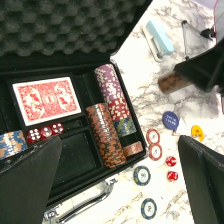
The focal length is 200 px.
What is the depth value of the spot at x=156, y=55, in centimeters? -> 52.6 centimeters or so.
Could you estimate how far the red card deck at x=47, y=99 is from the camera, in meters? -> The depth is 0.327 meters.
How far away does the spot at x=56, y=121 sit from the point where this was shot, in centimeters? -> I'd estimate 32.8 centimeters.
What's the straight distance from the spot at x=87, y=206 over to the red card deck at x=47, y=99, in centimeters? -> 18.4 centimeters
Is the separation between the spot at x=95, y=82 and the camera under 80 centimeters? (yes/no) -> yes
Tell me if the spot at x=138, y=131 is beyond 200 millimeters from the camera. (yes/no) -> yes
